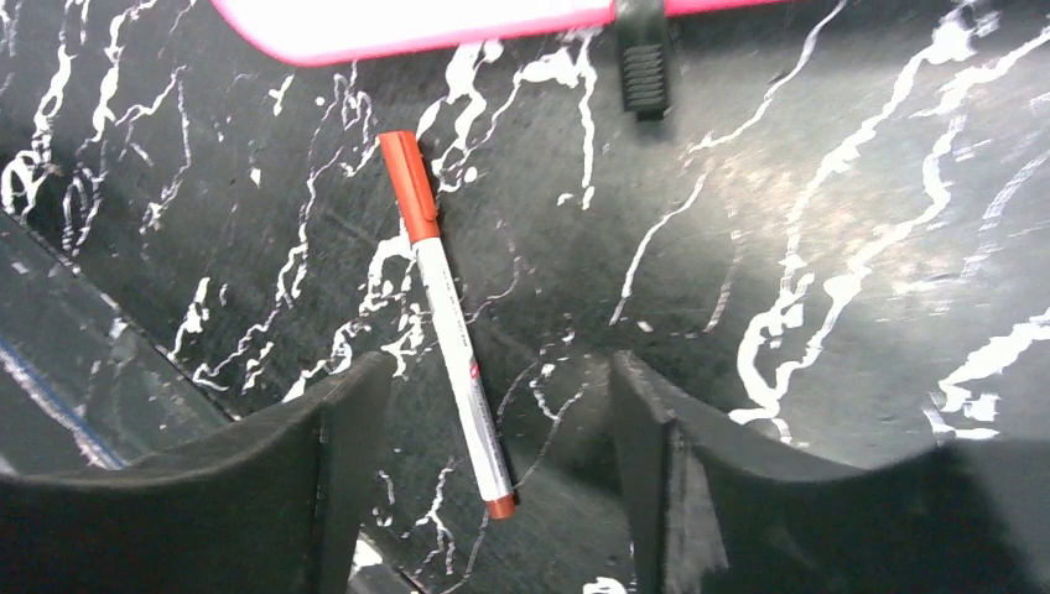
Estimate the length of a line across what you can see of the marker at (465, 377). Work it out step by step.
Physical size ≈ 13.8 cm
Endpoints: (395, 132), (506, 517)
Size in the image = √((506 - 395)² + (517 - 132)²) = 401 px
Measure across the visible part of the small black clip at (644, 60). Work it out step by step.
Physical size ≈ 1.2 cm
Endpoints: (619, 60), (668, 60)
Size in the image = 668 - 619 = 49 px
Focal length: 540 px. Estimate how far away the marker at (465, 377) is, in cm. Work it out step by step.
Distance from the camera = focal length · physical size / size in the image = 540 · 13.8 / 401 = 18.6 cm
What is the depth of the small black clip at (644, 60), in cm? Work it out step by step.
Distance from the camera = focal length · physical size / size in the image = 540 · 1.2 / 49 = 13.2 cm
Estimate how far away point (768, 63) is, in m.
0.154
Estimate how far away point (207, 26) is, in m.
0.223
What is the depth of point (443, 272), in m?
0.187
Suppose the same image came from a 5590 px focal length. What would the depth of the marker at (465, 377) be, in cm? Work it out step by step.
Distance from the camera = focal length · physical size / size in the image = 5590 · 13.8 / 401 = 192.4 cm
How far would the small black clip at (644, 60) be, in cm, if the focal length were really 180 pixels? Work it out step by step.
Distance from the camera = focal length · physical size / size in the image = 180 · 1.2 / 49 = 4.4 cm
